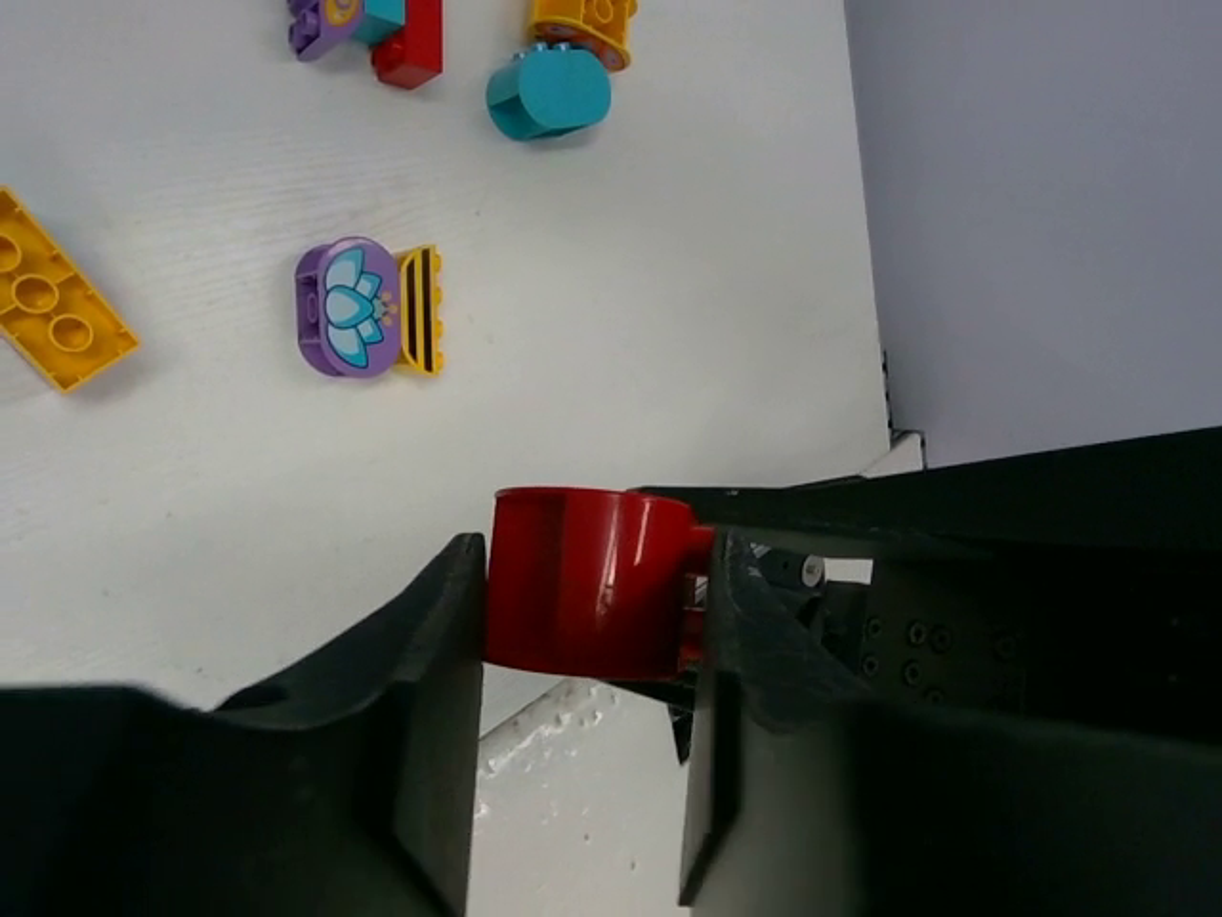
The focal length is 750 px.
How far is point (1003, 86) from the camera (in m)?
0.576
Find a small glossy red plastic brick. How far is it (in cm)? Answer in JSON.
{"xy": [592, 568], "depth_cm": 12.6}
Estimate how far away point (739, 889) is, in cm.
7.3
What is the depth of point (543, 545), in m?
0.129
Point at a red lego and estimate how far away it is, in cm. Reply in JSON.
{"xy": [405, 58], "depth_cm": 33.7}
